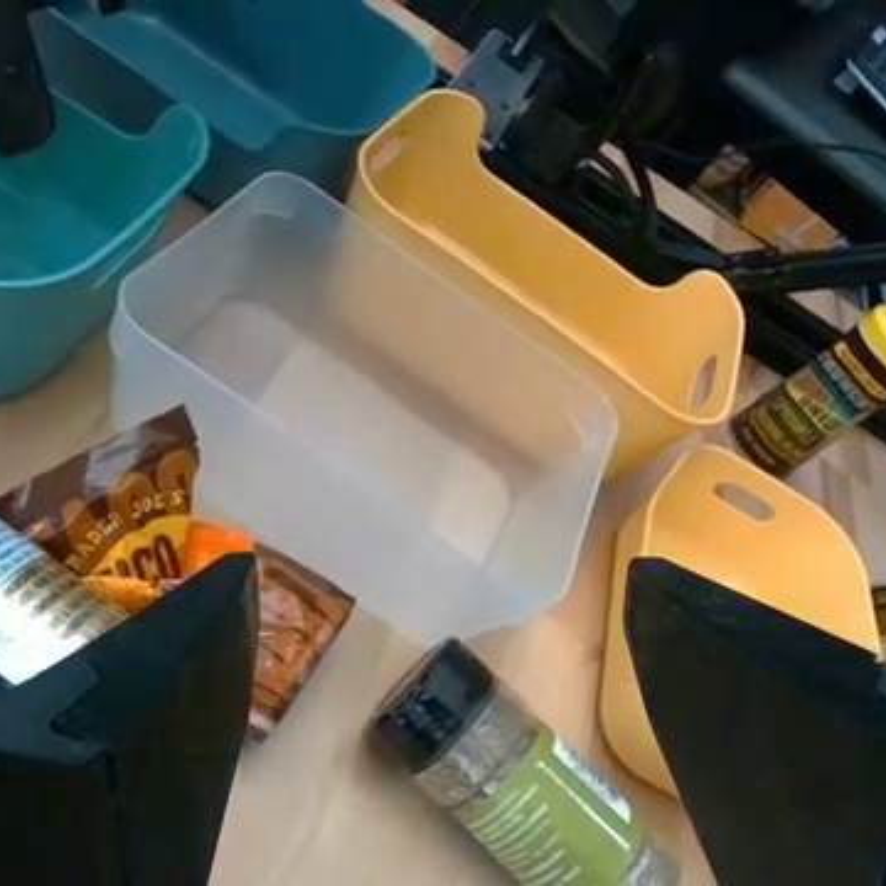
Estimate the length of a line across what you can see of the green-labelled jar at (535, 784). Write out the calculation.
Physical size ≈ 4.3 cm
Endpoints: (480, 842), (570, 748)
Apparent size = √((570 − 480)² + (842 − 748)²) = 130 px
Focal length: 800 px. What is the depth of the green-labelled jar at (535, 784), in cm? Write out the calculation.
Distance from the camera = focal length × physical size / apparent size = 800 × 4.3 / 130 = 26.5 cm
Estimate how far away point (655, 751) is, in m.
0.304
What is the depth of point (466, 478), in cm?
38.2
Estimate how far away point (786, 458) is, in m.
0.481
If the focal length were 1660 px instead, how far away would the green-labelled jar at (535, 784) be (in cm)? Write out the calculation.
Distance from the camera = focal length × physical size / apparent size = 1660 × 4.3 / 130 = 54.9 cm
